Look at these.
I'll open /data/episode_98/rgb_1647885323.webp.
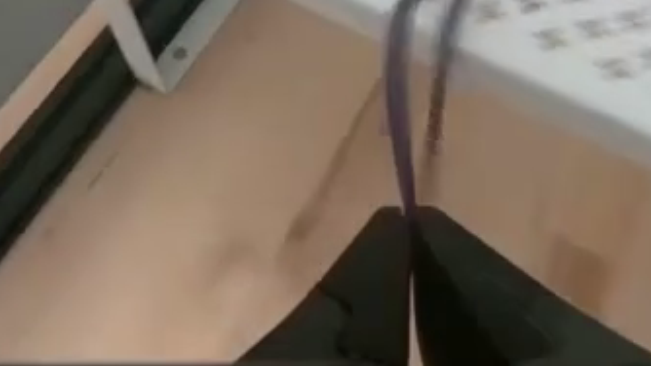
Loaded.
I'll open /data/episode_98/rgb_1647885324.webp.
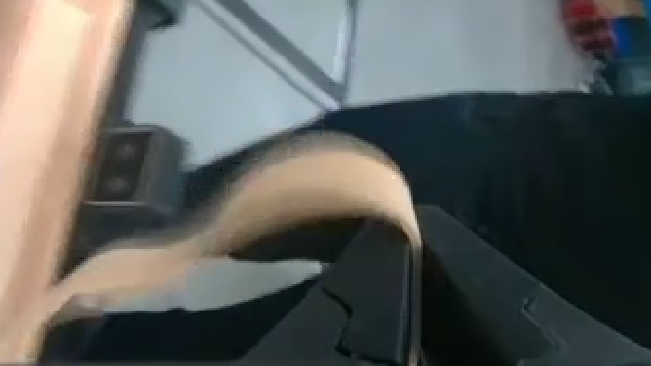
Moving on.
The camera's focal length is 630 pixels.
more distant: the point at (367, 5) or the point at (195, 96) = The point at (367, 5)
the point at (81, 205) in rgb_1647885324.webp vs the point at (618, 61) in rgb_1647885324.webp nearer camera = The point at (81, 205) in rgb_1647885324.webp
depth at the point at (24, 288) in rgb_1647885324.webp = 0.329 m
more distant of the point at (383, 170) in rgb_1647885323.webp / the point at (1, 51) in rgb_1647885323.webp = The point at (1, 51) in rgb_1647885323.webp
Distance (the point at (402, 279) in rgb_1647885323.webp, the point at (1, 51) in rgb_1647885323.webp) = 1.381 m
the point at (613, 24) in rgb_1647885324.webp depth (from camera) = 5.058 m
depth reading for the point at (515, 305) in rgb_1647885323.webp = 0.070 m
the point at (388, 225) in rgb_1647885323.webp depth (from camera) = 0.098 m
